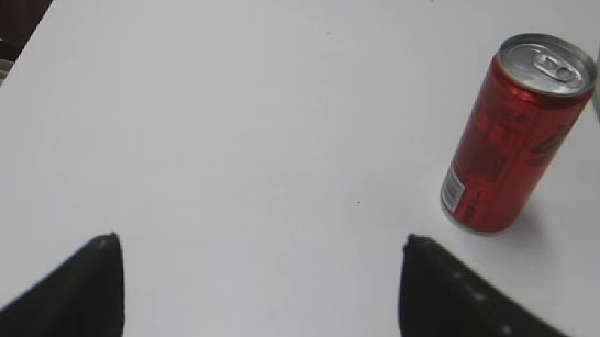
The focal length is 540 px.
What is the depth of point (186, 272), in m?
0.378
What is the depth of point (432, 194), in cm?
42.2
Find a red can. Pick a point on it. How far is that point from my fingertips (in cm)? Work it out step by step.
Where the fingertips would meet: at (260, 288), depth ~ 12.0 cm
Red can: at (512, 136), depth ~ 33.0 cm
Ahead = object depth - fingertip depth = 33.0 - 12.0 = 21.0 cm
Right of the fingertips ~ 15.8 cm
Down from the fingertips ~ -3.1 cm
Straight-line distance = sqrt(ahead**2 + right**2 + down**2) = sqrt(21.0**2 + 15.8**2 + (-3.1)**2) = 26.5 cm
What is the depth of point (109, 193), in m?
0.425
